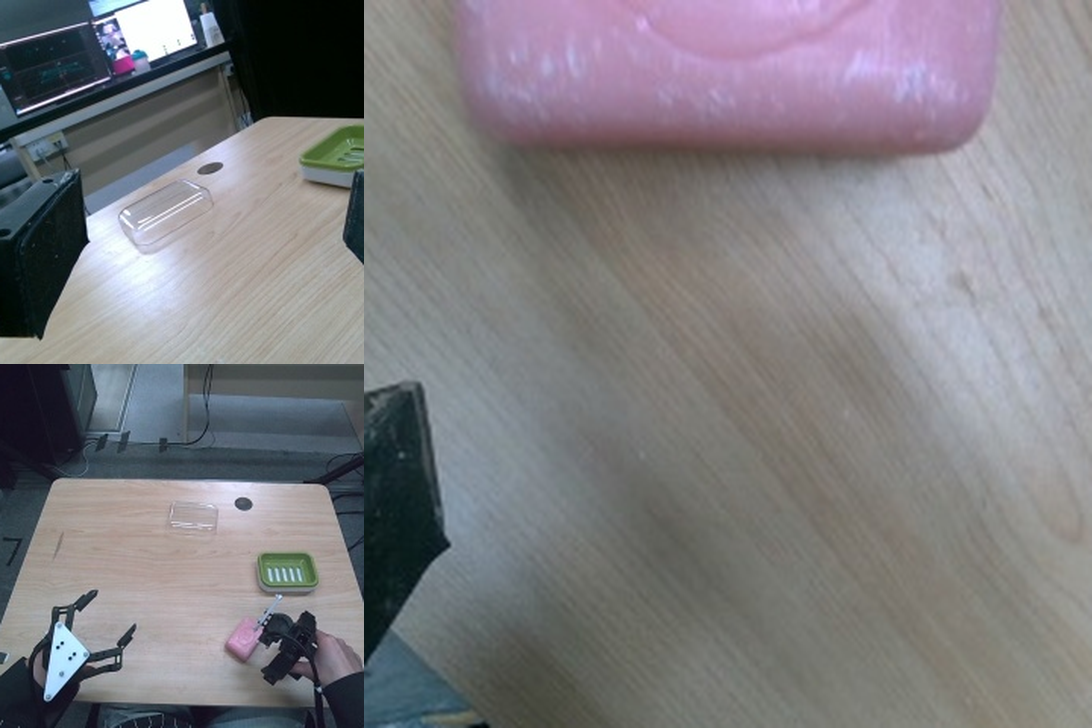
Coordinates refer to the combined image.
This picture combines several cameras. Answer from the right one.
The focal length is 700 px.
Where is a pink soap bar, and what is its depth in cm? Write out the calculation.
Location: (731, 75)
Edges: (461, 76), (994, 76)
Size in pixels = 994 - 461 = 533 px
Actual size ≈ 7.2 cm
Depth = focal length · actual size / size in pixels = 700 · 7.2 / 533 = 9.5 cm
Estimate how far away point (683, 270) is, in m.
0.129
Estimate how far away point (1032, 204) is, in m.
0.132
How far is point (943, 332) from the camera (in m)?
0.136
